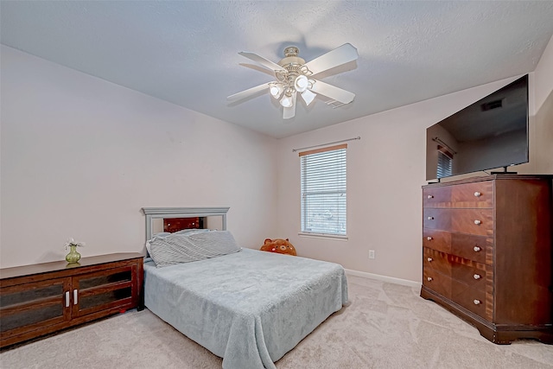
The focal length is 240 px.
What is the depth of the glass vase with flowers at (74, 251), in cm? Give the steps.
Opposite edges: (72, 237), (72, 264)
Real size ≈ 24.2 cm
Apparent size = 264 − 237 = 27 px
Depth = focal length × real size ÷ apparent size = 240 × 24.2 ÷ 27 = 215.1 cm
